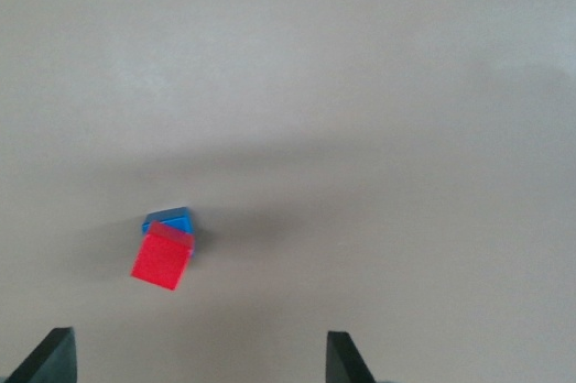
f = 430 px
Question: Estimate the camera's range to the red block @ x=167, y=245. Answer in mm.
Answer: 426

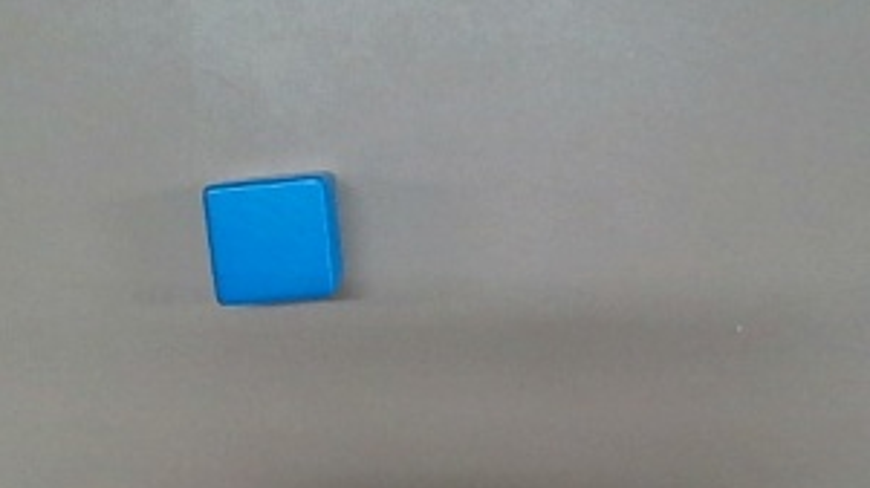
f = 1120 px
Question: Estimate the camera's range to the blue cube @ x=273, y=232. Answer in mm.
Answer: 460

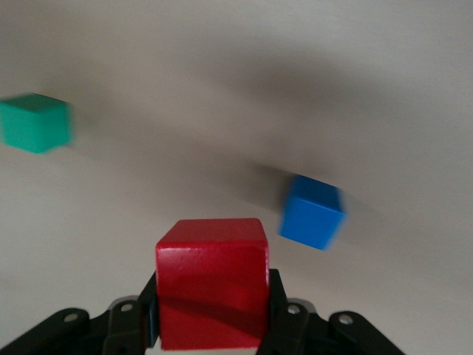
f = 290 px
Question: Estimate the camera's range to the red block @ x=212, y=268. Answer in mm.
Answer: 126

